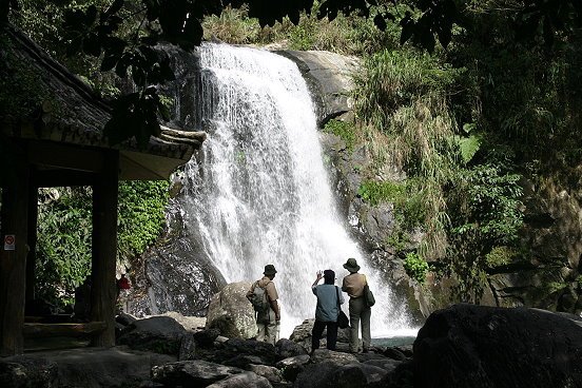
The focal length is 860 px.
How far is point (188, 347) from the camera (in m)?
9.977
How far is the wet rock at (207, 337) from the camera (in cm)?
1214.8
